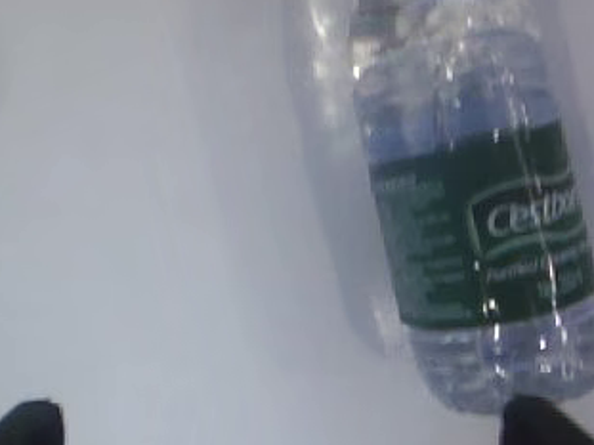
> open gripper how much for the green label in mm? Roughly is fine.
57
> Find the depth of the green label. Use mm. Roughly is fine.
263
